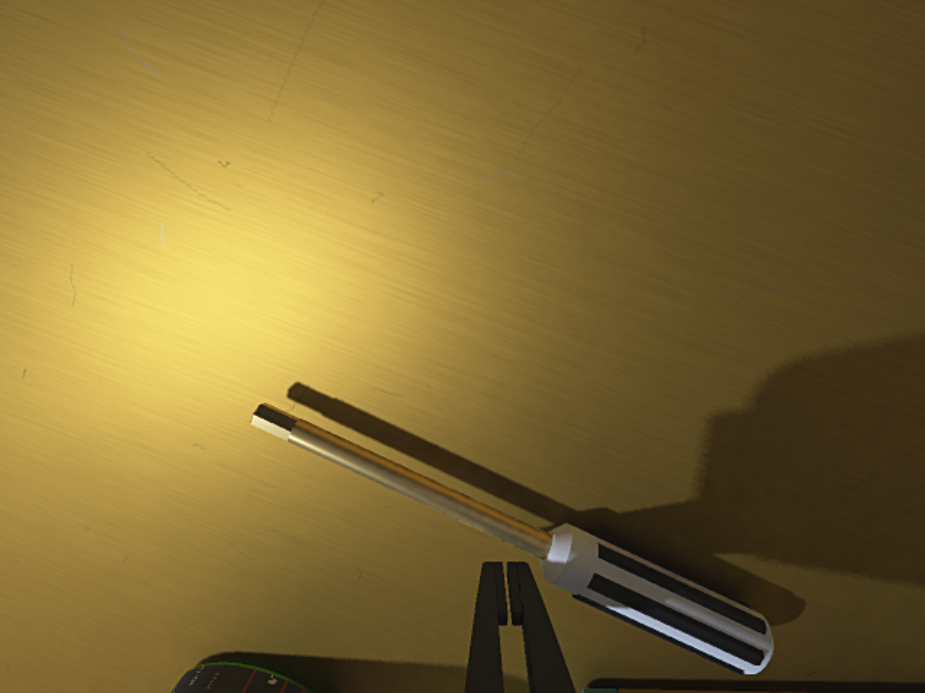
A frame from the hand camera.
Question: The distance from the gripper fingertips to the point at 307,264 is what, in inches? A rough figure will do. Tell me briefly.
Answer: 4 inches away.

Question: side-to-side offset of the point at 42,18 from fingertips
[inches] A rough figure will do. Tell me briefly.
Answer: Maybe 4 inches to the left.

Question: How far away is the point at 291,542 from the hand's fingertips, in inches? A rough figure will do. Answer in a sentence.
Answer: The fingertips are 3 inches from the point at 291,542.

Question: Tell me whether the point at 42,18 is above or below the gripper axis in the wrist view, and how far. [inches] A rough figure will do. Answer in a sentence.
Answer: Go 5 inches up.

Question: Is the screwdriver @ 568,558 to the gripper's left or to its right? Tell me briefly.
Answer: Hmm, right.

